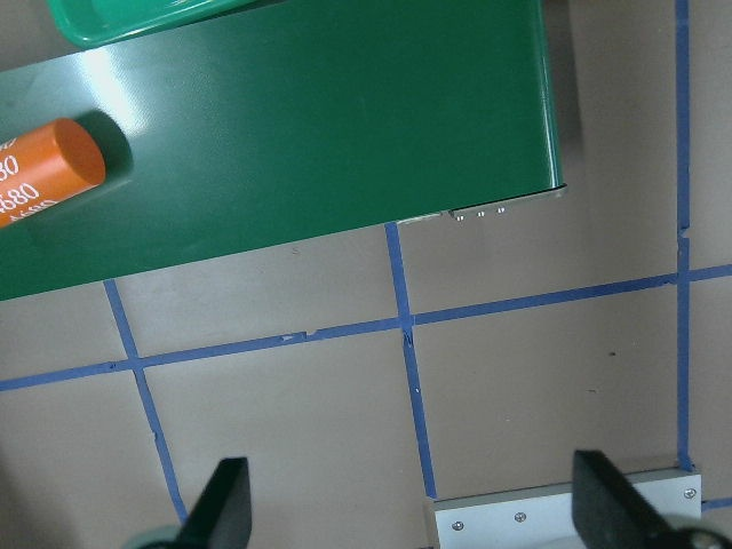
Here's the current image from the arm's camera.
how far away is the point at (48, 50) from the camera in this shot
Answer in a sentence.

The point at (48, 50) sits about 16.0 inches away.

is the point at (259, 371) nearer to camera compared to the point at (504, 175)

no

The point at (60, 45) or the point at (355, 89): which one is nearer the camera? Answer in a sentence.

The point at (355, 89) is nearer.

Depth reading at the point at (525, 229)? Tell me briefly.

17.3 inches or so.

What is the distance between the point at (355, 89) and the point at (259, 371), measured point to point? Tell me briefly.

10.4 inches or so.

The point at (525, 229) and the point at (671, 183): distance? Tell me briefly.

Estimated: 4.7 inches.

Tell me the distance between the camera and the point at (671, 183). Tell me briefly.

Depth: 16.8 inches.

